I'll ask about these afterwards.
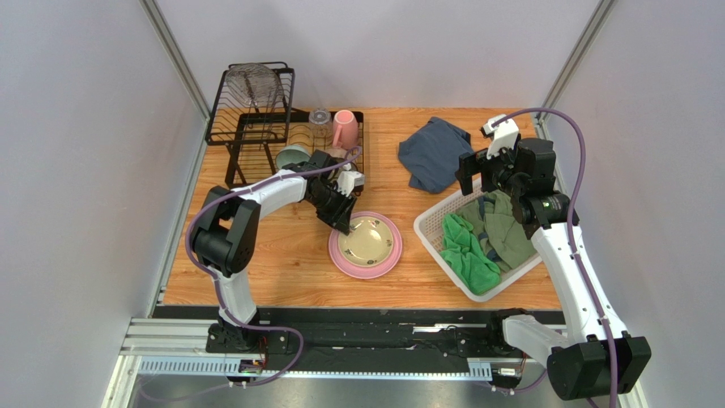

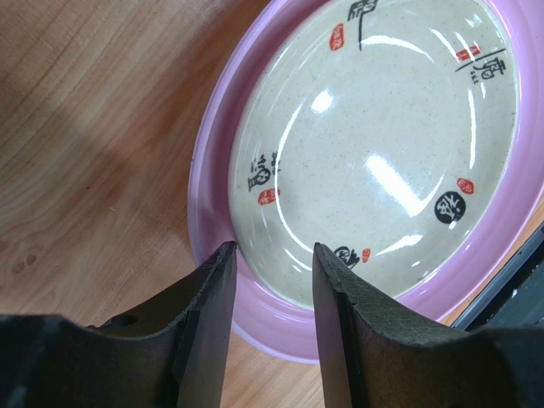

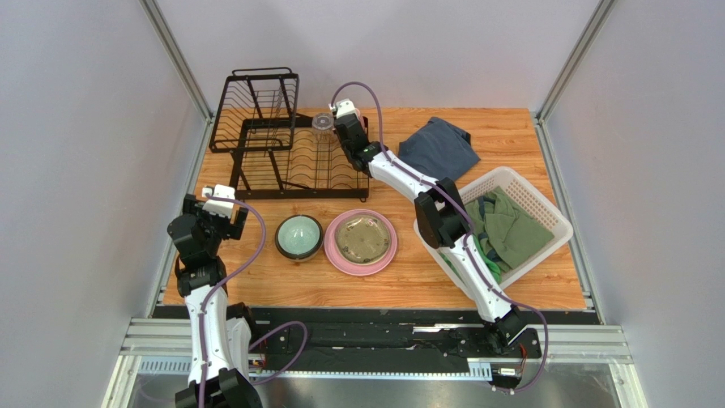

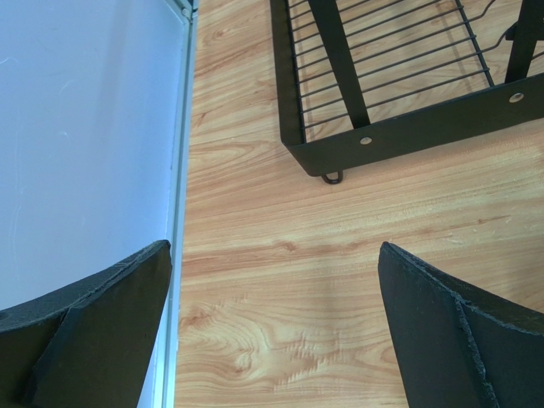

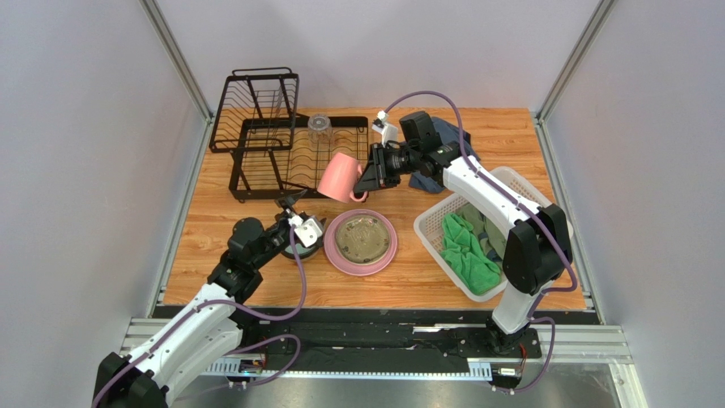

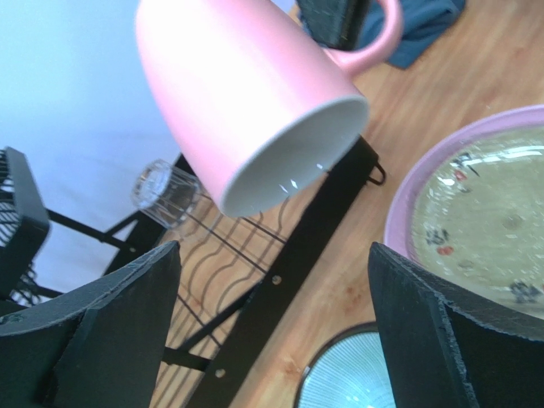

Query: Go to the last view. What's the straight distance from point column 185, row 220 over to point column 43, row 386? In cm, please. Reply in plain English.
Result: About 44.6 centimeters.
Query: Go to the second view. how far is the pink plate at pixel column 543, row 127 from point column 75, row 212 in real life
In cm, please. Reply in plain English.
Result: 22.8 centimeters
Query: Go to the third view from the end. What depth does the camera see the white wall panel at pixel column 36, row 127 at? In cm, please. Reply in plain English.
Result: Roughly 31.8 centimeters.
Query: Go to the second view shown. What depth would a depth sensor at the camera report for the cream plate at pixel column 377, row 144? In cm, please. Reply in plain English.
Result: 17.2 centimeters from the camera.
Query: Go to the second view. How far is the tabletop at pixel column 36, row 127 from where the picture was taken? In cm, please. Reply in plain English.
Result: Approximately 12.3 centimeters.
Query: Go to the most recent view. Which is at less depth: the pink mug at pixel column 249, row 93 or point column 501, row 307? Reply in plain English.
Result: Point column 501, row 307, it seems.
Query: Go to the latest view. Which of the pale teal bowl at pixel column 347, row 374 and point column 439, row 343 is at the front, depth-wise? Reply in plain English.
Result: Going with point column 439, row 343.
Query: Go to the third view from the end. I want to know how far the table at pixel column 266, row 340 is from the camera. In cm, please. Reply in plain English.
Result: Depth: 29.8 centimeters.
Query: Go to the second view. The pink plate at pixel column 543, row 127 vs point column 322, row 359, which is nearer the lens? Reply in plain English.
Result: It's point column 322, row 359.
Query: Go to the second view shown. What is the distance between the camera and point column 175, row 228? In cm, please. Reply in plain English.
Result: It's 15.8 centimeters away.
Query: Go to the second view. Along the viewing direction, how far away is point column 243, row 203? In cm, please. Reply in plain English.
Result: I'd estimate 14.4 centimeters.
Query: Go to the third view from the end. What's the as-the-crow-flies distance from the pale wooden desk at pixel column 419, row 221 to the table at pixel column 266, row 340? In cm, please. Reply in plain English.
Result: It comes to 15.4 centimeters.
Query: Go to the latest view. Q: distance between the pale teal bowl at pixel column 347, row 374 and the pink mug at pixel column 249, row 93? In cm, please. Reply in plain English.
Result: It's about 20.0 centimeters.
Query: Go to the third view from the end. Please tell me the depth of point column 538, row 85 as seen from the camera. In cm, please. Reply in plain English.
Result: I'd say 21.9 centimeters.
